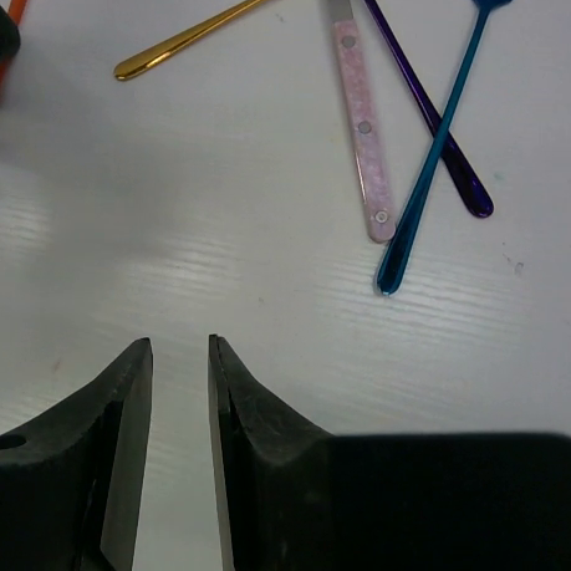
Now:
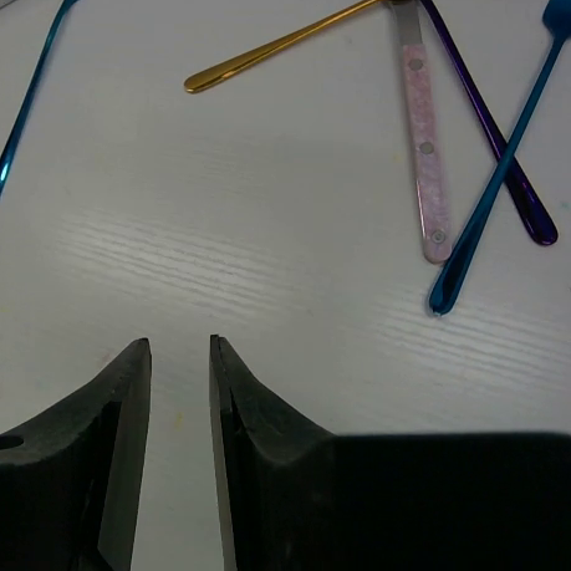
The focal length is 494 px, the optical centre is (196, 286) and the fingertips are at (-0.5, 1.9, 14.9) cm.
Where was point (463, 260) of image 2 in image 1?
[406, 239]
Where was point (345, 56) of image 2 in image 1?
[278, 35]
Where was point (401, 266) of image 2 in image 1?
[347, 248]
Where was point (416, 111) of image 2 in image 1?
[352, 90]
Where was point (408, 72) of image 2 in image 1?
[342, 50]
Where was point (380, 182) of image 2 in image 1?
[321, 164]
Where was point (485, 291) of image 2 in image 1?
[430, 267]
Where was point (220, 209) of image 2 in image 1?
[163, 202]
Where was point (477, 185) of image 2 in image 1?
[415, 162]
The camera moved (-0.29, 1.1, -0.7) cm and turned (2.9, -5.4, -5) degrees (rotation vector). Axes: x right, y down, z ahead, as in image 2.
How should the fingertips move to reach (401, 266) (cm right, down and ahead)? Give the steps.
In image 1: (347, 248)
Lens distortion: small
Corrected for the turn = (347, 248) rotated by (-2.9, 5.4, 5) degrees = (401, 288)
Shift in y = 288 - 266 = 22 px
Pixels from centre = 288 - 286 = 2 px
Depth = (focal length * move down - pixels from centre * move ahead) / shift = (494 * 1.1 - 2 * (-0.7)) / 22 = (543.4 - (-1.4)) / 22 = 544.8 / 22 = 24.8 cm
Right of the camera = (x - centre x) * depth / focal length = (401 - 196) * 24.8 / 494 = 10.3 cm
Down from the camera = (y - centre y) * depth / focal length = (266 - 286) * 24.8 / 494 = -1.0 cm
From the fingertips = (right, down, depth) - fingertips = (10.3, -1.0, 24.8) - (-0.5, 1.9, 14.9) = (10.8, -2.9, 9.9) cm
Between the fingers? no
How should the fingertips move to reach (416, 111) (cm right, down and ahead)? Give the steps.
In image 1: (352, 90)
Lens distortion: small
Corrected for the turn = (352, 90) rotated by (-2.9, 5.4, 5) degrees = (417, 128)
Shift in y = 128 - 111 = 17 px
Pixels from centre = 128 - 286 = -158 px
Depth = (focal length * move down - pixels from centre * move ahead) / shift = (494 * 1.1 - (-158) * (-0.7)) / 17 = (543.4 - 110.6) / 17 = 432.8 / 17 = 25.5 cm
Right of the camera = (x - centre x) * depth / focal length = (416 - 196) * 25.5 / 494 = 11.4 cm
Down from the camera = (y - centre y) * depth / focal length = (111 - 286) * 25.5 / 494 = -9.0 cm
From the fingertips = (right, down, depth) - fingertips = (11.4, -9.0, 25.5) - (-0.5, 1.9, 14.9) = (11.9, -10.9, 10.6) cm
Between the fingers? no
